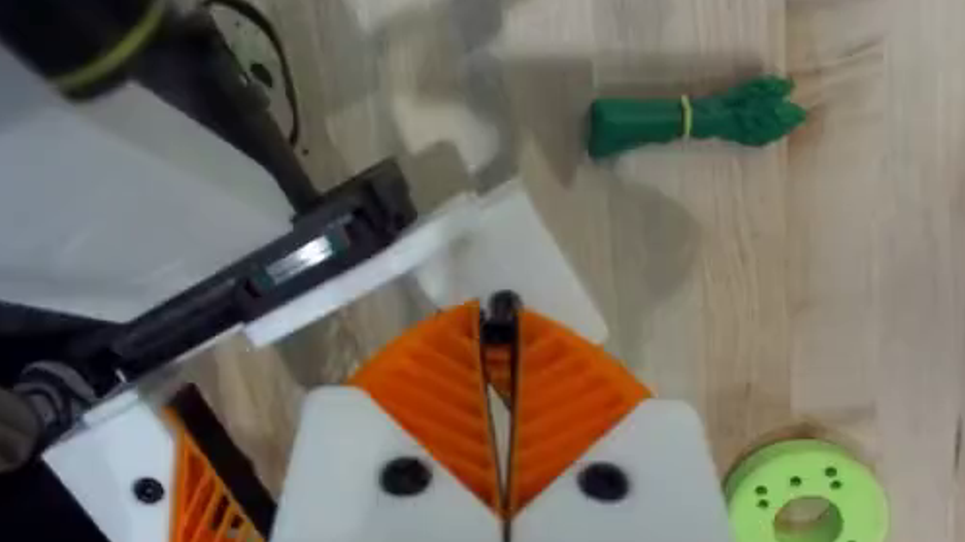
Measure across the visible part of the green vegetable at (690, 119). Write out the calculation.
Physical span ~ 10.1 cm
Edges: (584, 133), (802, 106)
Span in pixels = sqrt((802 - 584)**2 + (133 - 106)**2) = 220 px
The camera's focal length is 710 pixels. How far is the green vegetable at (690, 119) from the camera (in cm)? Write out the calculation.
Depth = focal length * physical span / span in pixels = 710 * 10.1 / 220 = 32.6 cm
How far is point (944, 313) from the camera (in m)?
0.38
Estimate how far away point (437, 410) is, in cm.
15.9
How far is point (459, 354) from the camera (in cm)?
17.4
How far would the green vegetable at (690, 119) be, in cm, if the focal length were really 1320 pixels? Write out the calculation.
Depth = focal length * physical span / span in pixels = 1320 * 10.1 / 220 = 60.6 cm
